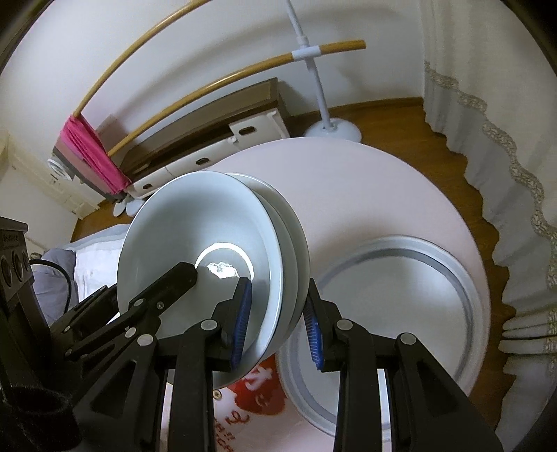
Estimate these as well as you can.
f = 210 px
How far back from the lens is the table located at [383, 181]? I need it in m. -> Roughly 0.252 meters from the viewpoint.
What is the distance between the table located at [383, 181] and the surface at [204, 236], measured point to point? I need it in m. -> It's about 0.230 meters.
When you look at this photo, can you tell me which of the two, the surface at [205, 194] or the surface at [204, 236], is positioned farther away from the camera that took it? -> It would be the surface at [204, 236].
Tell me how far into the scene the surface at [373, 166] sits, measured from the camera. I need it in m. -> Close to 0.267 meters.
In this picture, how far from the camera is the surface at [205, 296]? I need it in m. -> Maybe 0.145 meters.
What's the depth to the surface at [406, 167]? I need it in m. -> The depth is 0.245 meters.
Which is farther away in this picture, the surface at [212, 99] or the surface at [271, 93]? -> That would be the surface at [212, 99].
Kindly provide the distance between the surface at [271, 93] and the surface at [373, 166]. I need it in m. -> I get 1.026 meters.
